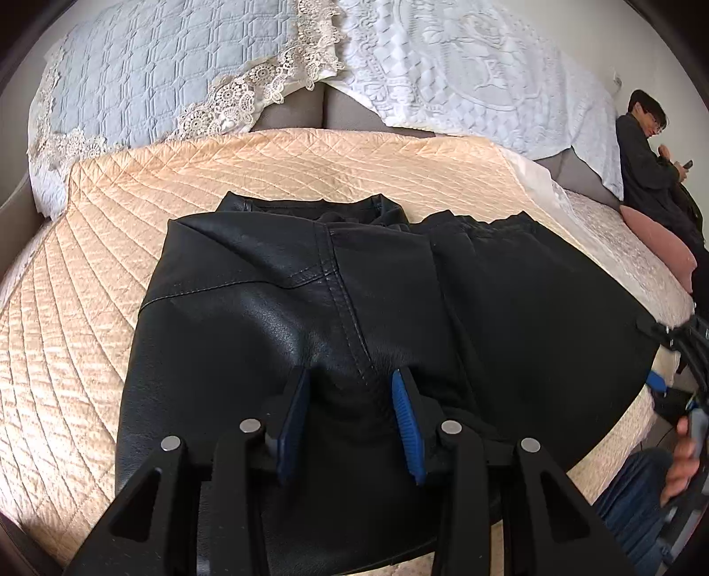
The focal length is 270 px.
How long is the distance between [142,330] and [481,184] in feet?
1.648

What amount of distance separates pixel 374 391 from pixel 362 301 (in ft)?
0.156

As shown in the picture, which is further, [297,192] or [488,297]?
[297,192]

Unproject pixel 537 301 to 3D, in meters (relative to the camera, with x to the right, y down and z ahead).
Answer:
(0.151, -0.003, 0.184)

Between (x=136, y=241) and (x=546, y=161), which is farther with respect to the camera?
(x=546, y=161)

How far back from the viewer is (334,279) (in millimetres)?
151

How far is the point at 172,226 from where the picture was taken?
0.619 ft

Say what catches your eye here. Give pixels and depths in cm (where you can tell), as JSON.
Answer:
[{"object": "peach quilted bedcover", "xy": [80, 337]}, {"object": "black leather jacket", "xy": [275, 319], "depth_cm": 13.5}]

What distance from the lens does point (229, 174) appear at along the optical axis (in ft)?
1.145

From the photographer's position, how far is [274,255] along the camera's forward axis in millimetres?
160

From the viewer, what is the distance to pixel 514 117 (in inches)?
17.78

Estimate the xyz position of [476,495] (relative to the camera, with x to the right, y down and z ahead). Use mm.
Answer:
(30, 45, 48)

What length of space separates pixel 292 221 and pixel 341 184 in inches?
8.51

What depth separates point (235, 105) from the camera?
34.1cm

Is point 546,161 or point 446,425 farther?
point 546,161

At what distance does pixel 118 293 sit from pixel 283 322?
0.177 m

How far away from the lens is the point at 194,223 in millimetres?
183

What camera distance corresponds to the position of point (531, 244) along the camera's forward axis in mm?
245
